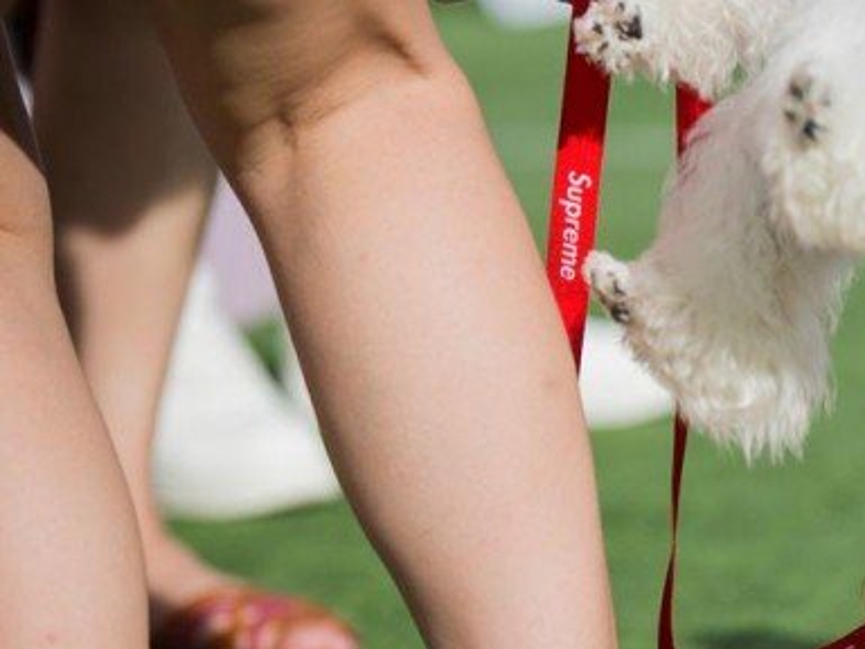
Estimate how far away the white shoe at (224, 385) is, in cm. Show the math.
Edge pixels: (202, 264), (295, 509)
Real size across the line of sight ≈ 15.9 cm
Size in the image = √((295 - 202)² + (509 - 264)²) = 262 px
Focal length ≈ 4320 px
Depth = focal length · real size / size in the image = 4320 · 15.9 / 262 = 262.2 cm
